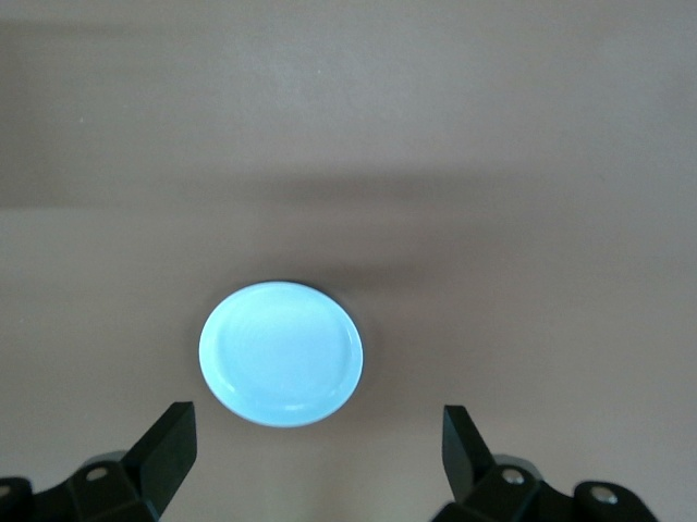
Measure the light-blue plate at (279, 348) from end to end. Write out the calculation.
True size ≈ 18.7 cm
Opposite edges: (199, 354), (362, 354)
Apparent size = 362 − 199 = 163 px
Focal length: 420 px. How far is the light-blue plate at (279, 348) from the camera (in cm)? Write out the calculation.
Distance from the camera = focal length × true size / apparent size = 420 × 18.7 / 163 = 48.2 cm
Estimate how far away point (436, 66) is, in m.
0.403
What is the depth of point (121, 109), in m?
0.412
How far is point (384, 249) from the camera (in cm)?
45.8
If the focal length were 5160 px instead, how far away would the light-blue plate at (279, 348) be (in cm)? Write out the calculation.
Distance from the camera = focal length × true size / apparent size = 5160 × 18.7 / 163 = 592.0 cm
